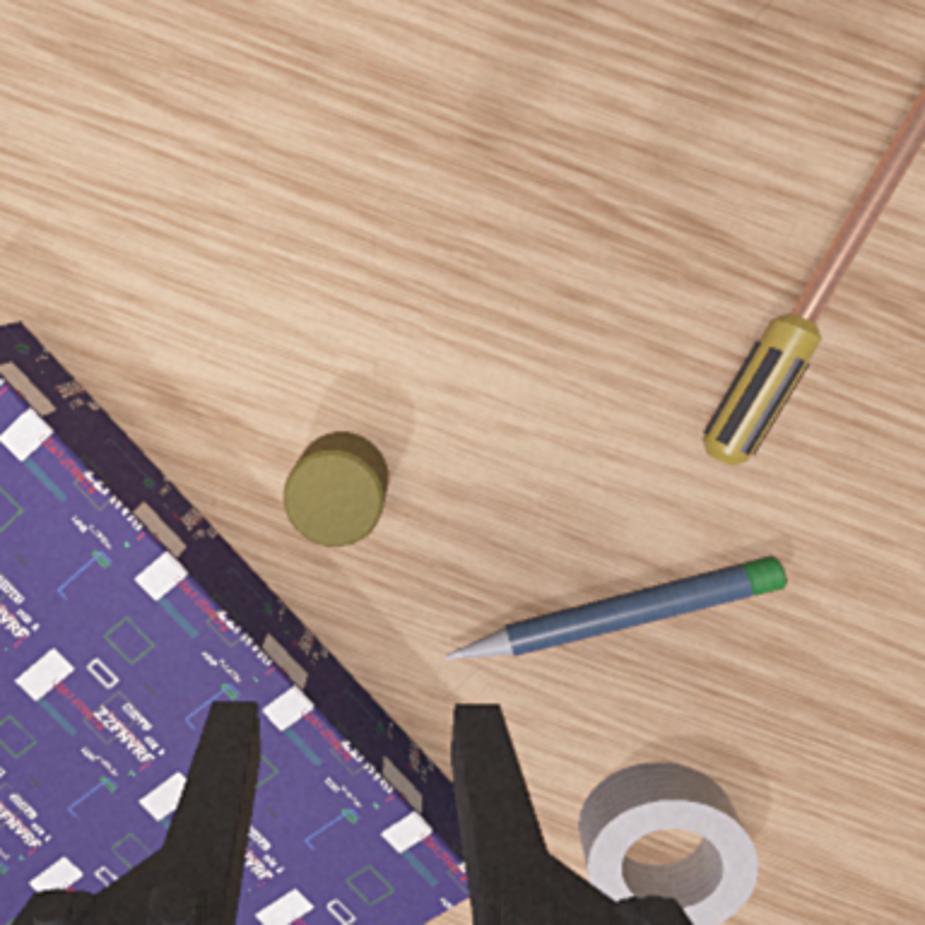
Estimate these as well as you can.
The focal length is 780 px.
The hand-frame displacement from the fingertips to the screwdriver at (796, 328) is 117 mm to the right, 41 mm up and 105 mm forward.
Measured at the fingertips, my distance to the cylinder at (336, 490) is 99 mm.
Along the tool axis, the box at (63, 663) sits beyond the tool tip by 88 mm.
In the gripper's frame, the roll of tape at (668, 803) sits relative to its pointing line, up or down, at 105 mm down.
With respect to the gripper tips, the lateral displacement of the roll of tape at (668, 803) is 99 mm to the right.
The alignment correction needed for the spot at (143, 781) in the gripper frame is 68 mm to the left and 99 mm down.
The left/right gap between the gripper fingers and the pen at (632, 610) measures 84 mm to the right.
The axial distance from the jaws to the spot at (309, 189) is 137 mm.
